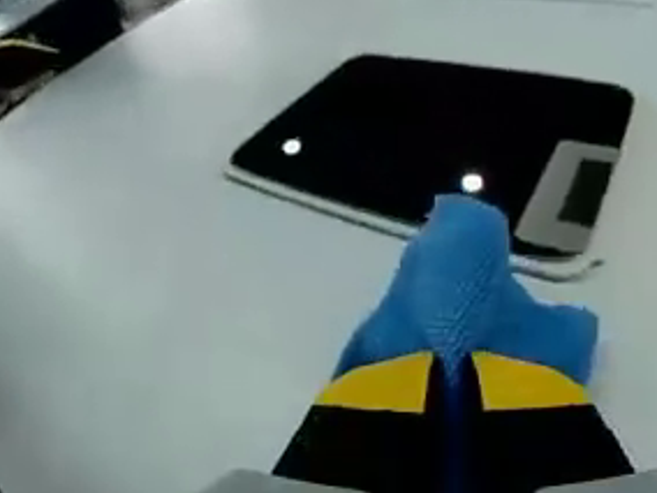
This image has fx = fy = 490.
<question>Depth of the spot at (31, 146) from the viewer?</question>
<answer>~18.1 in.</answer>
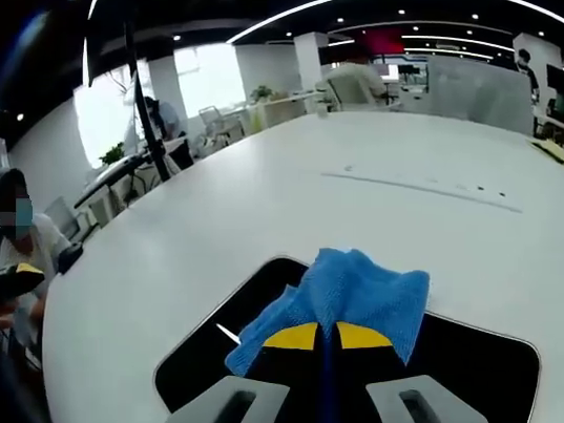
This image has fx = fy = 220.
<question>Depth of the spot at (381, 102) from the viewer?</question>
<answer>~56.4 in.</answer>
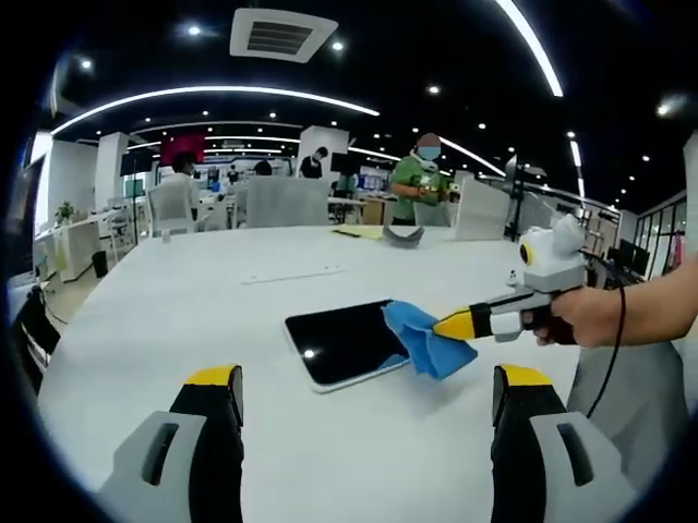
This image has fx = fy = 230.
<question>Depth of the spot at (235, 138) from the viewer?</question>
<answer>~206.5 in.</answer>
